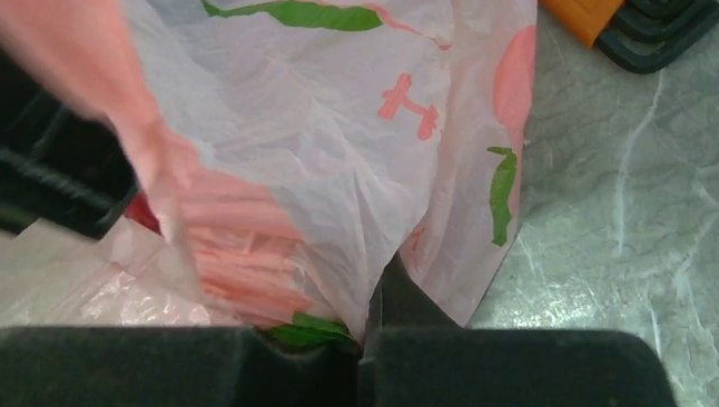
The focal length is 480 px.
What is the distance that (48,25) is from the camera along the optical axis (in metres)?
0.104

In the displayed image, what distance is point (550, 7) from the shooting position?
0.551 feet

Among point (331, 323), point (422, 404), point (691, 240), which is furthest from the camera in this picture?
point (691, 240)

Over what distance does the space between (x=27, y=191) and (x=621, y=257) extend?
184mm

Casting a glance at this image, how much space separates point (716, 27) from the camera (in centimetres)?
14.5

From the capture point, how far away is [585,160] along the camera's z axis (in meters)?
0.176

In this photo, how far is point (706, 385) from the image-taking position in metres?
0.167

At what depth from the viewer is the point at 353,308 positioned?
90mm

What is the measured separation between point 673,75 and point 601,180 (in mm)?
43

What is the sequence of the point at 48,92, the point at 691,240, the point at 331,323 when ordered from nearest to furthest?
the point at 331,323 < the point at 48,92 < the point at 691,240

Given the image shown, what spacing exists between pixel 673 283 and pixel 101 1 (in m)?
0.195

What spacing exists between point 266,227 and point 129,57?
52 millimetres

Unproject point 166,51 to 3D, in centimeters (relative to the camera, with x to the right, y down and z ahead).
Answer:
(-4.6, -3.6, 11.7)

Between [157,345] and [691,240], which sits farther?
[691,240]

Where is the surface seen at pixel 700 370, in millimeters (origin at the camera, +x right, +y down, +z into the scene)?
(124, 61, 167)

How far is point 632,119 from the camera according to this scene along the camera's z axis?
16.4 centimetres

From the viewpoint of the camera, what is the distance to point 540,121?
0.600 ft

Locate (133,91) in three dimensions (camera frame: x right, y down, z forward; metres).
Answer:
(-0.050, -0.025, 0.110)

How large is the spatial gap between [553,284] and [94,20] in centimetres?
17.7

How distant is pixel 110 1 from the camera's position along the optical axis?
0.366 ft

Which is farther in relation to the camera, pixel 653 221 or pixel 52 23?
pixel 653 221

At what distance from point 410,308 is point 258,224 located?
0.114 ft

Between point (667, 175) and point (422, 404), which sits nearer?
point (422, 404)
